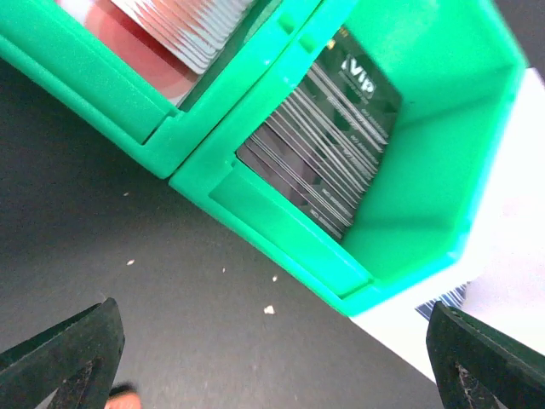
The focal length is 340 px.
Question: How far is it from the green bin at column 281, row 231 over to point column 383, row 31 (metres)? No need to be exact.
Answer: 0.16 metres

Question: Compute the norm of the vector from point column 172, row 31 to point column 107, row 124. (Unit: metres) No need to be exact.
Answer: 0.07 metres

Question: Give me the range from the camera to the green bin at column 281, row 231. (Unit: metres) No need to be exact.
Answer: 0.15 metres

